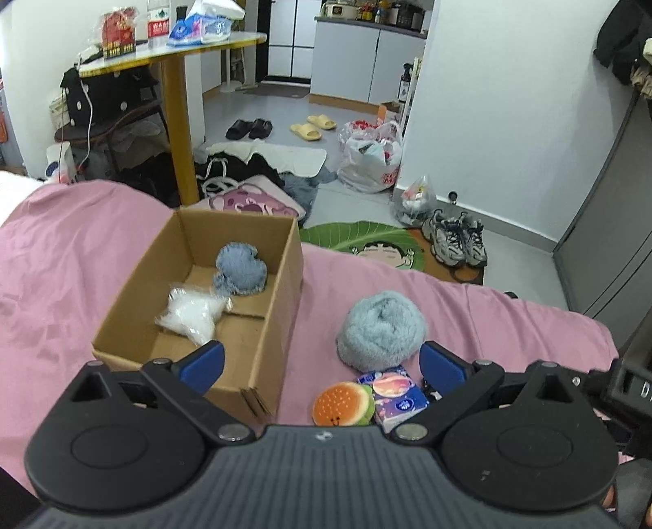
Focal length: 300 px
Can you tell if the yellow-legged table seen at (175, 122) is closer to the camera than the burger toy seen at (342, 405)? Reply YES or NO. NO
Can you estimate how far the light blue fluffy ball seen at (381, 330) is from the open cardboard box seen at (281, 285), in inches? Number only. 4.2
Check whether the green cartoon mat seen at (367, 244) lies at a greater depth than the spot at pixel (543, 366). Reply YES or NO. YES
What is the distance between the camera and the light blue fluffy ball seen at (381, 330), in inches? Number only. 11.4
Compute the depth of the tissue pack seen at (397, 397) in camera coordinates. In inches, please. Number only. 10.5
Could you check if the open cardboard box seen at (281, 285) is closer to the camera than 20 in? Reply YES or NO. YES
